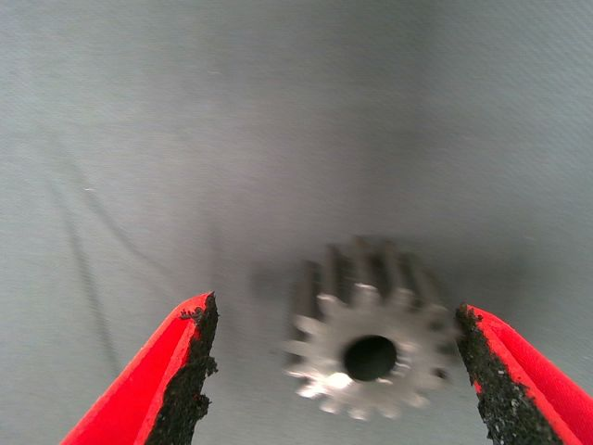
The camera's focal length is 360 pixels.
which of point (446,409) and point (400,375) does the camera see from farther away point (446,409)
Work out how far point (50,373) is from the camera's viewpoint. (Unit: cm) 13.7
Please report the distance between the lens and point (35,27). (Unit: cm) 8.5
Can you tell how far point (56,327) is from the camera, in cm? 12.7
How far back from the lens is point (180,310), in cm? 8.2
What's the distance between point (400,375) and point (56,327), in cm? 11.7
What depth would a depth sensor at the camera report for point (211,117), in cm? 9.3
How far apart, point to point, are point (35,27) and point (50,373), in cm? 12.0
